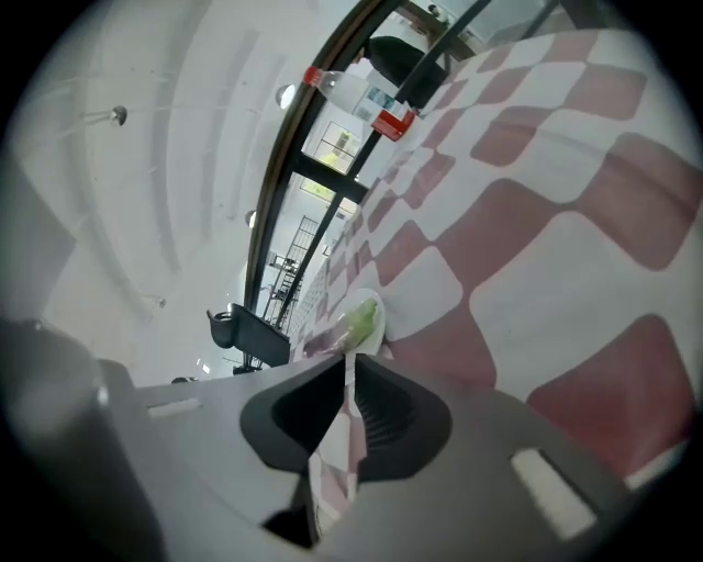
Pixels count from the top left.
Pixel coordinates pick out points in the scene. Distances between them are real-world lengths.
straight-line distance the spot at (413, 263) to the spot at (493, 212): 0.094 m
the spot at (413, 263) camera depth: 0.178 m
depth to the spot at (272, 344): 0.820 m
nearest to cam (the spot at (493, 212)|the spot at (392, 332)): The spot at (493, 212)
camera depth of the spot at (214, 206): 3.741 m
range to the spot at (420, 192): 0.207 m
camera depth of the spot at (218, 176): 3.301 m
